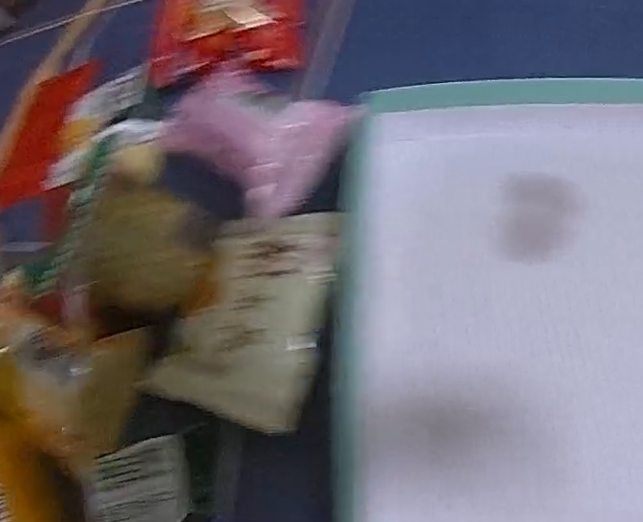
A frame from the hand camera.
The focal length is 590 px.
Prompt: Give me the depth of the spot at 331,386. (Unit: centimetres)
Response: Looks like 21.5 cm.

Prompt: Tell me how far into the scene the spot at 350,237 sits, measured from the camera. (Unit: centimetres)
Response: 21.4 cm, roughly.

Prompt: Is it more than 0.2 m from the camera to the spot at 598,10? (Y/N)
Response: Y

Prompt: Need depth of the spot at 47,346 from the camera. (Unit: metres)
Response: About 0.222 m from the camera.

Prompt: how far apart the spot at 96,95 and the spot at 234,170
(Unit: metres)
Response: Estimated: 0.134 m.

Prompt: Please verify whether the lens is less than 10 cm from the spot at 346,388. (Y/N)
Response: N

